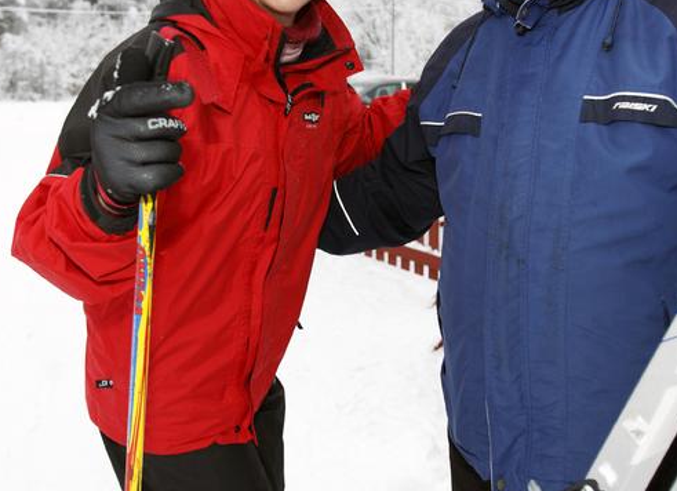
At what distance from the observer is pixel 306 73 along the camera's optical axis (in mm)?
2014

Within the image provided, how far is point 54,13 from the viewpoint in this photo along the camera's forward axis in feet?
138

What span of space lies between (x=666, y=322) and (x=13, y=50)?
4343cm

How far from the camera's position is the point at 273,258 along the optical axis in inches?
76.8

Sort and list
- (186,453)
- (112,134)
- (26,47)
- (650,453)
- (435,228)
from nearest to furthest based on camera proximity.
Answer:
(650,453)
(112,134)
(186,453)
(435,228)
(26,47)

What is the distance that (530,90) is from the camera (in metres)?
1.55

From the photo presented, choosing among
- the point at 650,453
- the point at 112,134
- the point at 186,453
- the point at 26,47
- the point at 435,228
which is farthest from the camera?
the point at 26,47

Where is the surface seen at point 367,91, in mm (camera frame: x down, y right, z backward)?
(-3683, 697, -14808)

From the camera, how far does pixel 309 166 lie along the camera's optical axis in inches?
80.5

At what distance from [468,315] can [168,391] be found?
870mm

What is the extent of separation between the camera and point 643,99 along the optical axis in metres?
1.40

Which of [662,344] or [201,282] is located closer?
[662,344]

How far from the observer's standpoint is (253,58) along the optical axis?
1.85 m

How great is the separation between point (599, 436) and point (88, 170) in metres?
1.47

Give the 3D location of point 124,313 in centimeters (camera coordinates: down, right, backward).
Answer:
(18, -62, -196)

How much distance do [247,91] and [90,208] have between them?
0.54 m

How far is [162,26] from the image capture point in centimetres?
185

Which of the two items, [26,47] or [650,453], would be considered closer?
[650,453]

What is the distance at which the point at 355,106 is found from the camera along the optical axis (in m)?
2.33

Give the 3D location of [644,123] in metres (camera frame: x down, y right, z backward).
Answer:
(-0.28, 0.70, -1.40)

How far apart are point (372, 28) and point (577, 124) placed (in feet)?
140

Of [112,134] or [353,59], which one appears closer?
[112,134]

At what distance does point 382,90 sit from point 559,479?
47.0ft
